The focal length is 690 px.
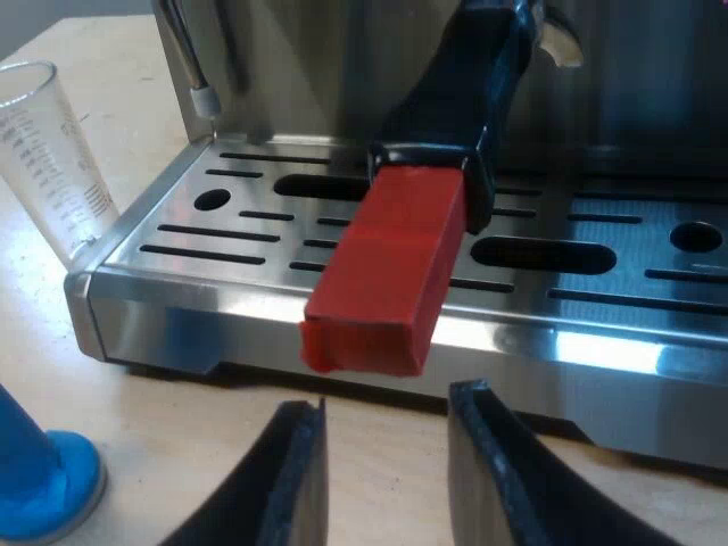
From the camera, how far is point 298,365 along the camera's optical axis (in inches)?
11.58

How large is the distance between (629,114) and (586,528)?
0.271 metres

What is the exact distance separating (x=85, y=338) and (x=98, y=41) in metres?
0.481

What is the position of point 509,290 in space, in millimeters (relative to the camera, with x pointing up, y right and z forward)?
(-2, 52, 271)

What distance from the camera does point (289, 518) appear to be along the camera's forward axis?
0.081 metres

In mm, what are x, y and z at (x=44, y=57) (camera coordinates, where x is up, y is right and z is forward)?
(227, -328, 698)

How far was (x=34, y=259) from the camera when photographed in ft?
1.440

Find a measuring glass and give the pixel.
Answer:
[51, 159]

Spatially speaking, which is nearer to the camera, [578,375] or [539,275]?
[578,375]

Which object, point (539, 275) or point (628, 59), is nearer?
point (539, 275)

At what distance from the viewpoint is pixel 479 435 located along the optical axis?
9.8 cm

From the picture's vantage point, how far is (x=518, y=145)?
333 mm

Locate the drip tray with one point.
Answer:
(228, 245)

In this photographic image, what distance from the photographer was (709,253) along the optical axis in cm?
26.3

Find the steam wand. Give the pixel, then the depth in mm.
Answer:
[188, 57], 347 mm

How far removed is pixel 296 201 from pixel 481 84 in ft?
0.587

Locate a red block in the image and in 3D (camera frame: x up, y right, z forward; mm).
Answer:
(387,267), at (3, 2, 130)

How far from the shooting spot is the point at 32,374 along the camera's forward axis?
362 mm

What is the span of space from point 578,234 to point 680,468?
0.097m

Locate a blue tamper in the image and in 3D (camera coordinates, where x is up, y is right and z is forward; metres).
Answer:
[40, 484], at (-0.080, -0.134, 0.281)

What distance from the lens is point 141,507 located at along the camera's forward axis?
29.2cm

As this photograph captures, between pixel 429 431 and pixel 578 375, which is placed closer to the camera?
pixel 578 375
